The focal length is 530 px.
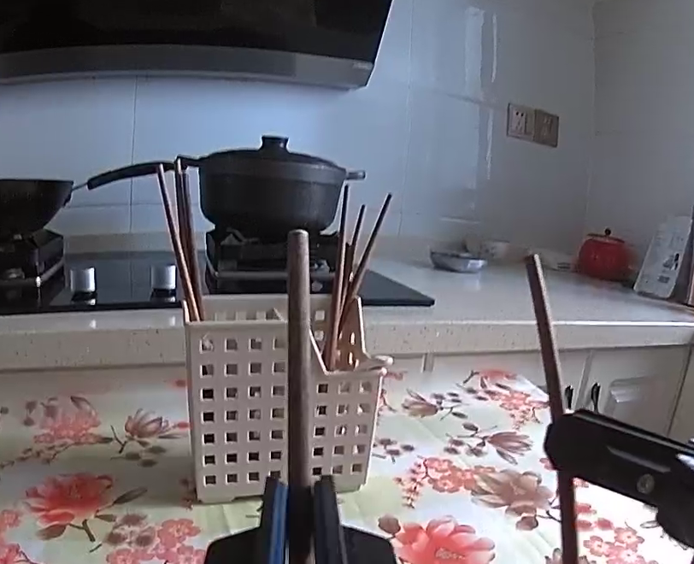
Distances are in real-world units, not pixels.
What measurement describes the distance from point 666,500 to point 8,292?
0.739 m

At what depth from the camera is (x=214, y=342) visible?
13.71 inches

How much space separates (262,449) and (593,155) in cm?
137.6

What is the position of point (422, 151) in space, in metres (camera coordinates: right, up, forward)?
(0.182, 0.314, 1.231)

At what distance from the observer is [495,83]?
4.140ft

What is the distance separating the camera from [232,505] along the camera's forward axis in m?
0.376

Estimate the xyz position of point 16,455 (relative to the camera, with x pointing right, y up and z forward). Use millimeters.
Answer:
(-304, -151, 398)

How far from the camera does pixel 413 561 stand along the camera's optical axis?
12.88 inches

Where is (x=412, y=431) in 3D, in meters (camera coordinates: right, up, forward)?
(0.070, -0.154, 0.534)

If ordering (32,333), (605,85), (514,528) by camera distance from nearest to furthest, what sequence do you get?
1. (514,528)
2. (32,333)
3. (605,85)

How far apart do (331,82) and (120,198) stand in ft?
1.631

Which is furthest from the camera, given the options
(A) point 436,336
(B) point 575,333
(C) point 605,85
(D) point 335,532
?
(C) point 605,85

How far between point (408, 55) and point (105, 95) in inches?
26.89

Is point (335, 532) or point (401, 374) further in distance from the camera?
point (401, 374)

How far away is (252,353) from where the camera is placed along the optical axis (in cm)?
35.8

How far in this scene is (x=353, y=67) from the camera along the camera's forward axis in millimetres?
1029

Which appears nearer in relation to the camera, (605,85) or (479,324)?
(479,324)

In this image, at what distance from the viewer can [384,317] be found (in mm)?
619

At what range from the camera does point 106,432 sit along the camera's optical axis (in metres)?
0.469

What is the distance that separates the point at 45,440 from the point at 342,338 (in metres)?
0.306

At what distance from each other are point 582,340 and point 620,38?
41.62 inches

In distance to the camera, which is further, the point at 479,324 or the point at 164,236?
the point at 164,236

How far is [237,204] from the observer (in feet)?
2.483
